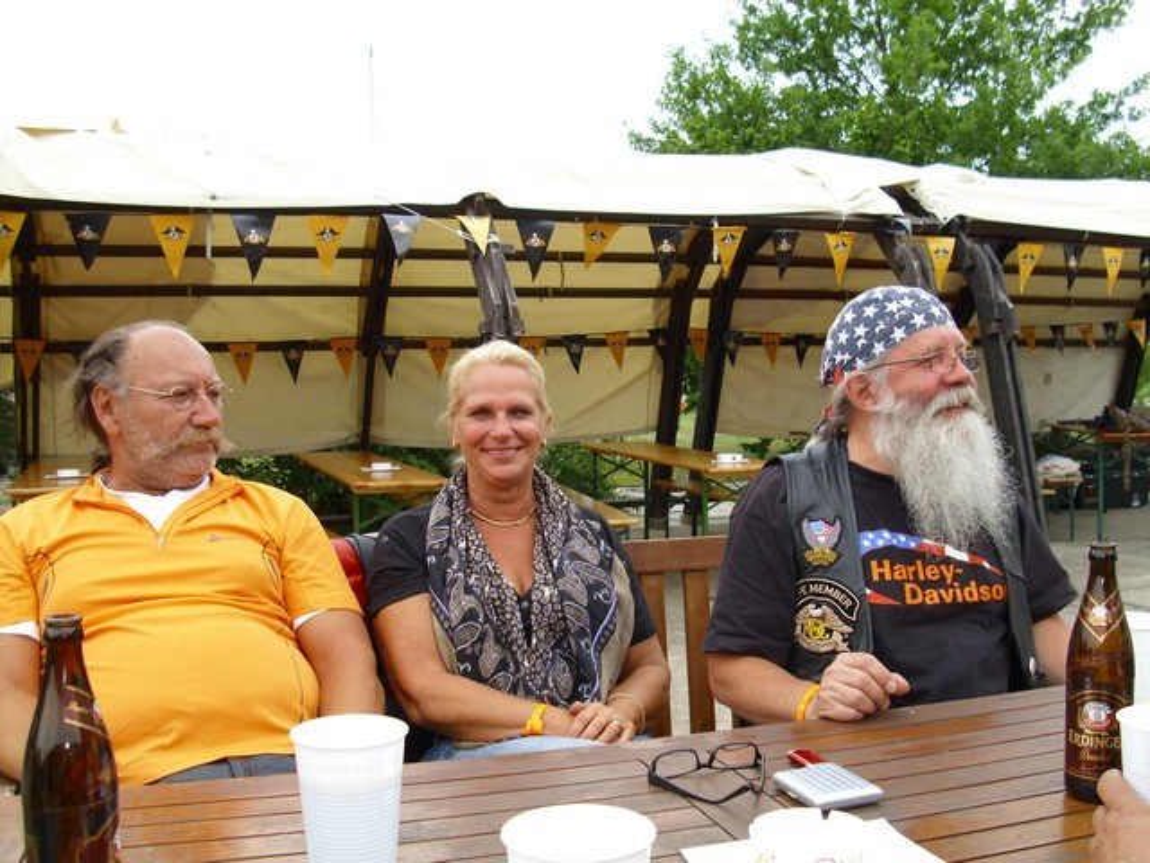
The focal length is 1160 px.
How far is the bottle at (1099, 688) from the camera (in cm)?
121.7
